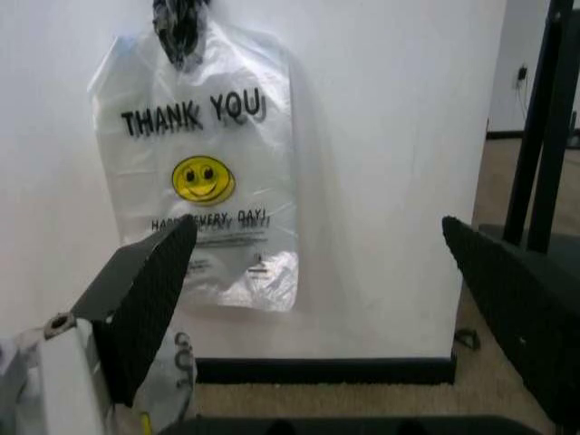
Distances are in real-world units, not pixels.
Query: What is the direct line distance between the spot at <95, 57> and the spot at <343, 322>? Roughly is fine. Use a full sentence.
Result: From the spot at <95, 57> to the spot at <343, 322> it is 59cm.
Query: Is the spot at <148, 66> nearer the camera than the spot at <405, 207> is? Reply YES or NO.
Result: YES.
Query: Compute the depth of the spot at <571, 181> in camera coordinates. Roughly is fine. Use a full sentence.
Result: Relative to the camera, the spot at <571, 181> sits at a depth of 162cm.
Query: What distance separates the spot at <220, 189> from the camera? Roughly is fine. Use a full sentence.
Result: From where the picture was taken, the spot at <220, 189> is about 50cm away.
